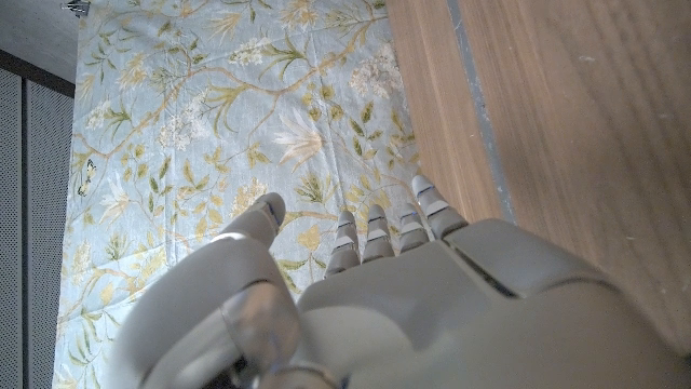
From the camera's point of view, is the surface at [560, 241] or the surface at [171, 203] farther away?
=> the surface at [171, 203]
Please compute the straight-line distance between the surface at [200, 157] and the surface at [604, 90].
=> 22.0 in
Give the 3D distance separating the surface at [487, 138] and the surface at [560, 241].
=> 4.0 in
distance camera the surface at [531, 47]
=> 5.9 in
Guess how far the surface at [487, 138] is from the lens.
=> 8.8 in
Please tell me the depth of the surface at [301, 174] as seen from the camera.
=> 18.1 in
